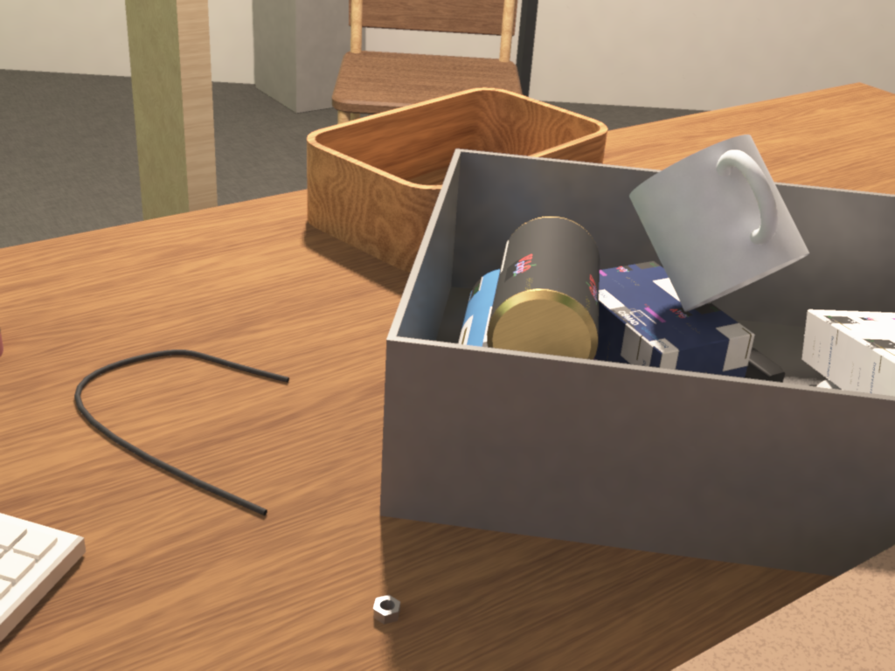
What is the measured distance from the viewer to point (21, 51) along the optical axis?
12.890 ft

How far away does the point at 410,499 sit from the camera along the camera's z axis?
63.3 centimetres

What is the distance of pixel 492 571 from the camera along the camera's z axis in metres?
0.607

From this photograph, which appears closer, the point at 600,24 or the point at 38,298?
the point at 38,298

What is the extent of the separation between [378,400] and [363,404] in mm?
11

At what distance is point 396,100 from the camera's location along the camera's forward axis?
2.463 metres

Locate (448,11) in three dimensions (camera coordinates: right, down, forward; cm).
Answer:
(0.3, -81.0, 273.3)

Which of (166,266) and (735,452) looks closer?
(735,452)

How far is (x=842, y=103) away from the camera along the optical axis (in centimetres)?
142.0

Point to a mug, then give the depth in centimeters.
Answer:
(718, 221), 67.6 centimeters

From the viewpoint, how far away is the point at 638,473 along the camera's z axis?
1.981 feet

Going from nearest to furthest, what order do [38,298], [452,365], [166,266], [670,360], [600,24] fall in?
[452,365]
[670,360]
[38,298]
[166,266]
[600,24]

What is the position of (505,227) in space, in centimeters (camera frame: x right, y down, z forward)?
(4.6, -8.5, 86.4)

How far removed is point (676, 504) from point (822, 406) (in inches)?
3.86

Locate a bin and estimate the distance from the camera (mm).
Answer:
(424,158), 1097 mm

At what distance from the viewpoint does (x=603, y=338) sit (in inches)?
29.46

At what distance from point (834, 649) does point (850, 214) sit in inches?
16.70

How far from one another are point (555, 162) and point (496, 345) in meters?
0.235

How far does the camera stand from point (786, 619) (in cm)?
50.7
